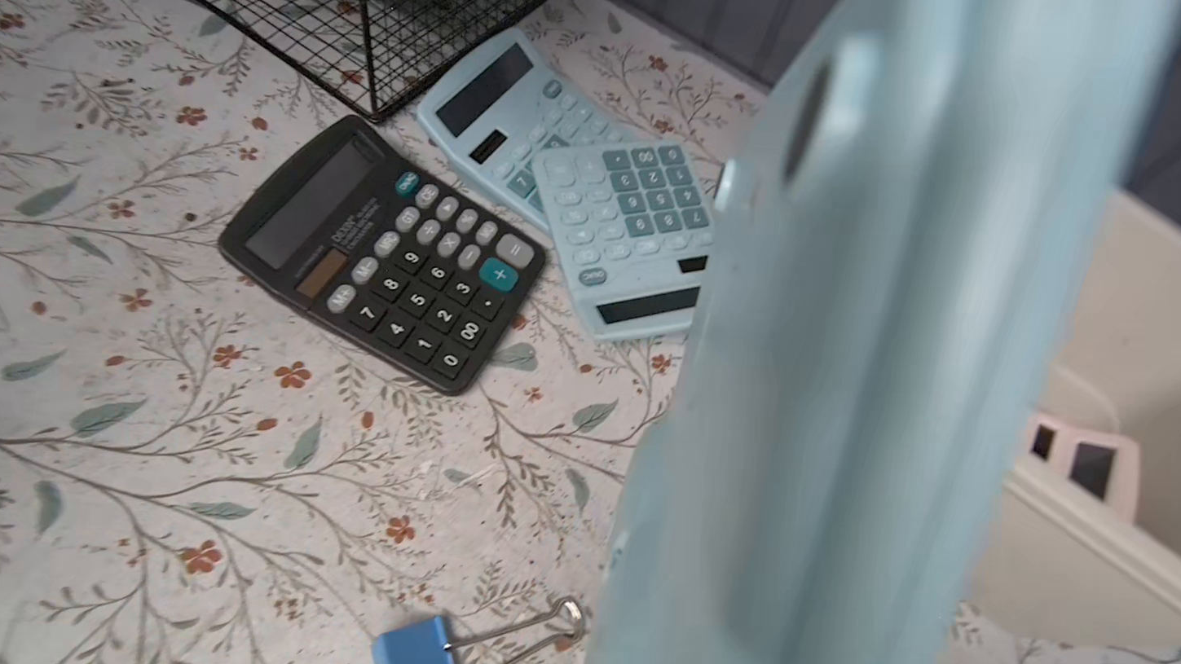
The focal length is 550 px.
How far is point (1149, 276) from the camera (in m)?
0.321
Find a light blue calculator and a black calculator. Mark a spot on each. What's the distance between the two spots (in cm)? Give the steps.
Light blue calculator: pixel (499, 110), depth ≈ 38.7 cm
Black calculator: pixel (363, 242), depth ≈ 32.5 cm
Difference across the image ≈ 12.1 cm
Depth difference = 38.7 - 32.5 = 6.2 cm
Distance = sqrt(difference across the image^2 + depth difference^2) = sqrt(12.1^2 + 6.2^2) = 13.6 cm
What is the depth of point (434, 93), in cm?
36.0
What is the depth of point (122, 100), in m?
0.353
